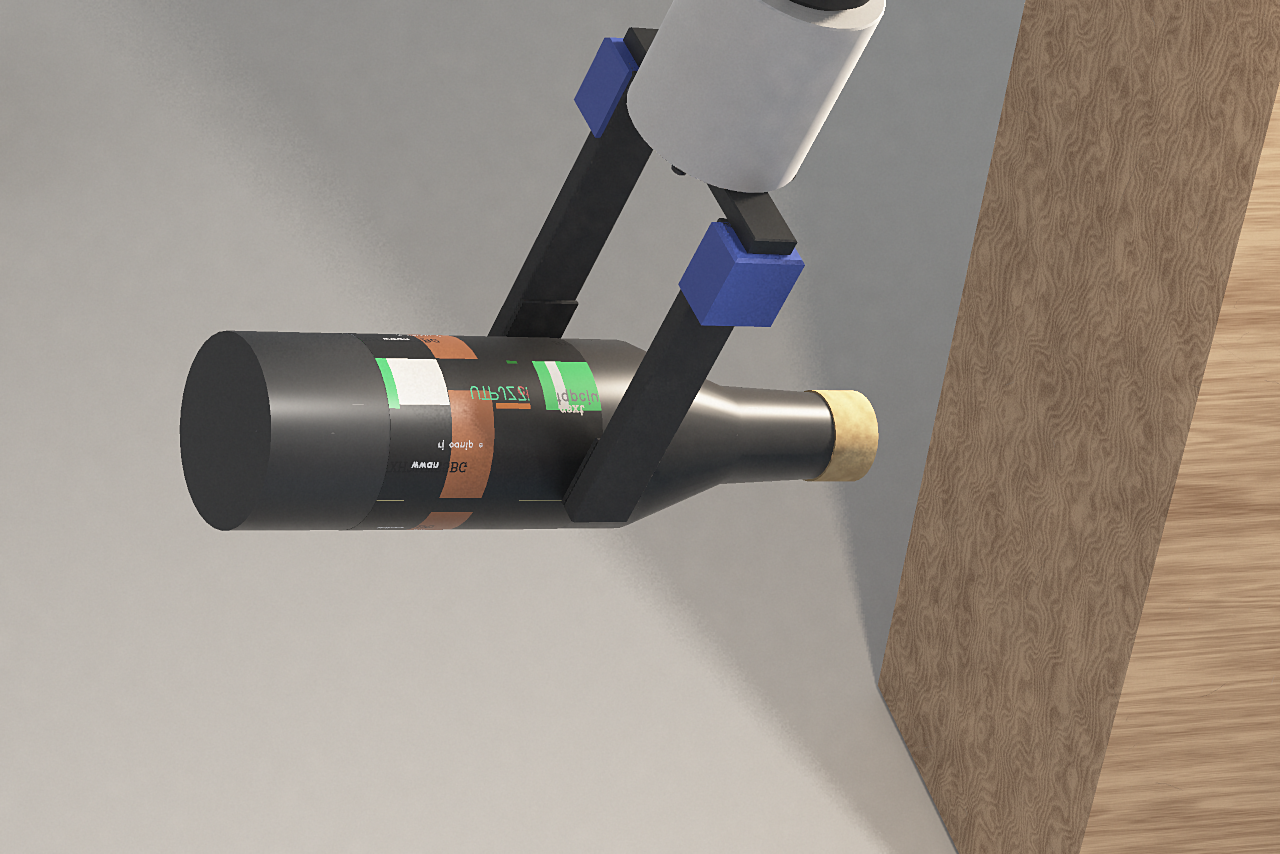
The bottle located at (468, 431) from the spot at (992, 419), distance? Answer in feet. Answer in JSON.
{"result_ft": 4.1}
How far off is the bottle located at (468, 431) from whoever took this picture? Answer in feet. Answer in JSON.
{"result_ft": 4.1}
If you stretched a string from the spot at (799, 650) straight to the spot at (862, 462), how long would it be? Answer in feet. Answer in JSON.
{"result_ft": 4.4}
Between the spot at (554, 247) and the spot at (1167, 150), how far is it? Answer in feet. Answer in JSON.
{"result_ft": 3.2}
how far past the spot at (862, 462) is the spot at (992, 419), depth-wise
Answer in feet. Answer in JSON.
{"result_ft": 3.6}
